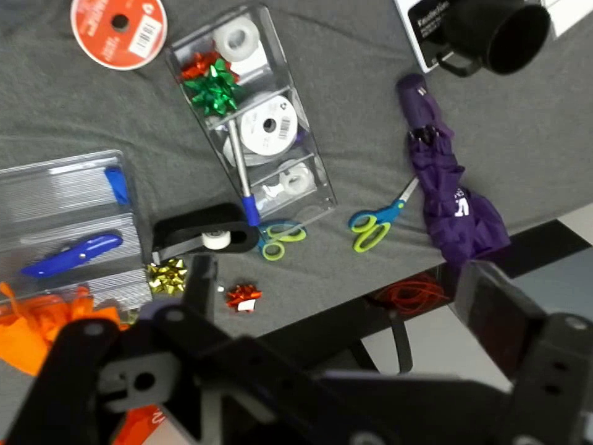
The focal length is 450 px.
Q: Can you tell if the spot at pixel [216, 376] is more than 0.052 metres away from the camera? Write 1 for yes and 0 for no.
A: 1
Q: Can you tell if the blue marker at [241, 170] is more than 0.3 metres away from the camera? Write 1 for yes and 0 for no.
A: 1
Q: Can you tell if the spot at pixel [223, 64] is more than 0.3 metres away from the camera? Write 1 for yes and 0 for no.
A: 1
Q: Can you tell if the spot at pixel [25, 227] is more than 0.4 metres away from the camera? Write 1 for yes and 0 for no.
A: 1
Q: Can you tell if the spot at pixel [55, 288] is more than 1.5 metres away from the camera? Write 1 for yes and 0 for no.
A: 0
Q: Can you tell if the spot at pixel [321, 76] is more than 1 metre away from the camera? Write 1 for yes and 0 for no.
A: 0
